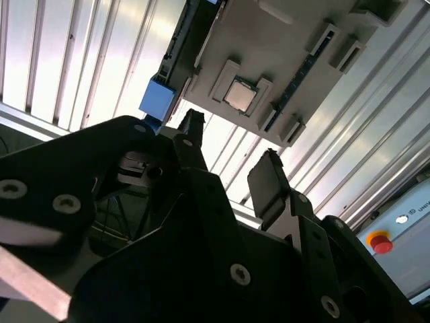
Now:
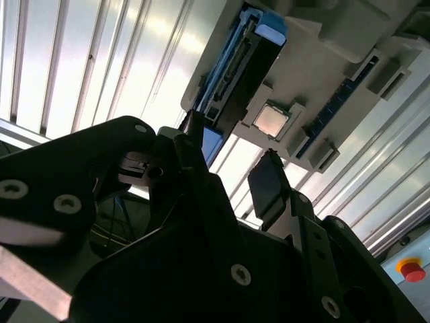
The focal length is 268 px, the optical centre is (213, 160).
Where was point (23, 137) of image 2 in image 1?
[10, 115]
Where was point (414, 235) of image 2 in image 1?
[382, 209]
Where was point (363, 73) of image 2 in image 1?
[321, 48]
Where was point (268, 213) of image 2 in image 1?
on the gripper
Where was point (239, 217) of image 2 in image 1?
hidden
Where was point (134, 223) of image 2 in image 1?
[129, 216]
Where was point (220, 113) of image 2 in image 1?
[171, 71]
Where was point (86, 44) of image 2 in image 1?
[65, 24]
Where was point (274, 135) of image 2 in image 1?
[244, 110]
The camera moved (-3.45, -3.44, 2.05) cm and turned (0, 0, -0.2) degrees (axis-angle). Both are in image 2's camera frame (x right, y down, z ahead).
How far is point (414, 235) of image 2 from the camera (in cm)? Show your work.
In image 1: (382, 209)
Lens distortion: small
With the camera's turn undone = (382, 209) rotated by (0, 0, 0.2) degrees = (382, 210)
Disparity in x = 382 − 414 = -32 px
Pixels from centre = 382 − 213 = 169 px
Depth = (focal length × move right − pixels from centre × move ahead) / disparity = (268 × (-3.45) − 169 × 2.05) / (-32) = (-924.6 − 346.45) / (-32) = -1271.05 / (-32) = 39.7 cm
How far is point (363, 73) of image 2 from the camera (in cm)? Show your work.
In image 1: (321, 48)
Lens distortion: small
With the camera's turn undone = (321, 48) rotated by (0, 0, 0.2) degrees = (321, 48)
Disparity in x = 321 − 363 = -42 px
Pixels from centre = 321 − 213 = 108 px
Depth = (focal length × move right − pixels from centre × move ahead) / disparity = (268 × (-3.45) − 108 × 2.05) / (-42) = (-924.6 − 221.4) / (-42) = -1146 / (-42) = 27.3 cm
